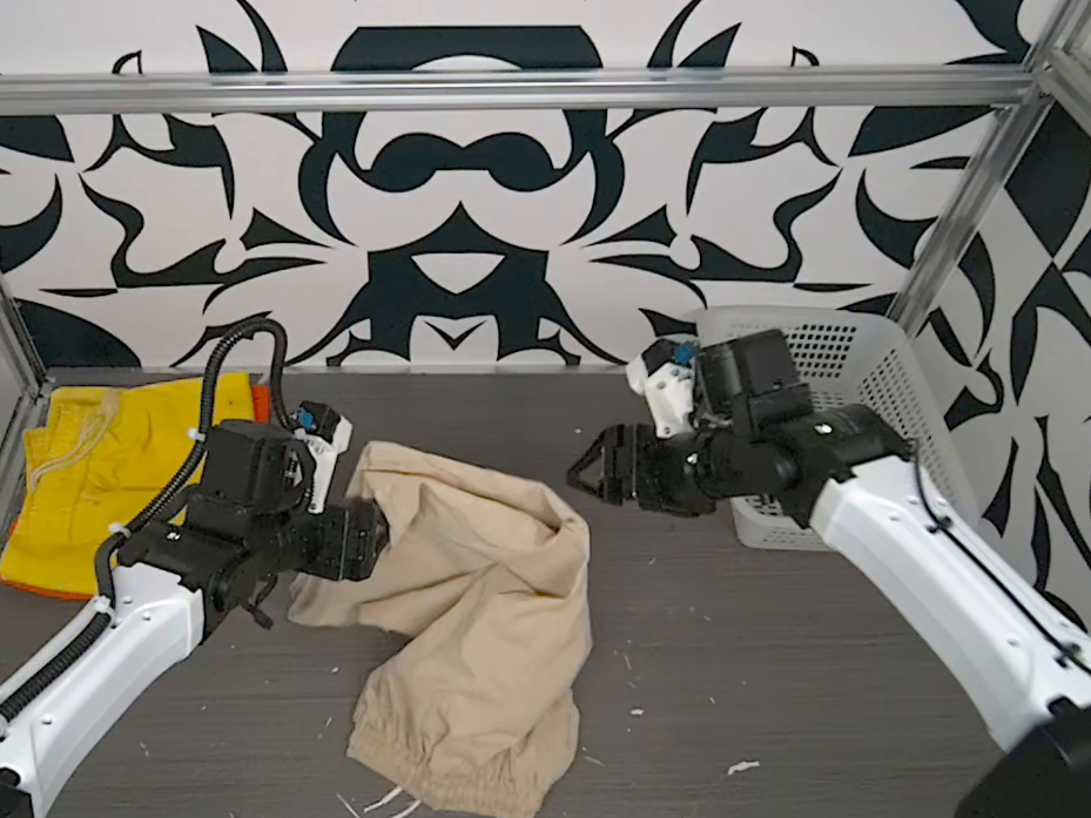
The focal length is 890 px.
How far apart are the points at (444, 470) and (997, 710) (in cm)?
44.9
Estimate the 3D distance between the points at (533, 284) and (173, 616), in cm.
77.1
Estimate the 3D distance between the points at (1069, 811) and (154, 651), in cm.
50.1
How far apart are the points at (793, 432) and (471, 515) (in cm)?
28.7
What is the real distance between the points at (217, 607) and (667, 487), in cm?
36.9
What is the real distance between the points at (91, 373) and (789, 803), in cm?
101.7
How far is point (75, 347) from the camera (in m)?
1.259
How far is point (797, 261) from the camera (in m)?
1.165
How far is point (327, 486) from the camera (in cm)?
76.6
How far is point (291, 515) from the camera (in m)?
0.735
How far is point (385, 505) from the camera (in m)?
0.781
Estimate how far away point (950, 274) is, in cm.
113.0
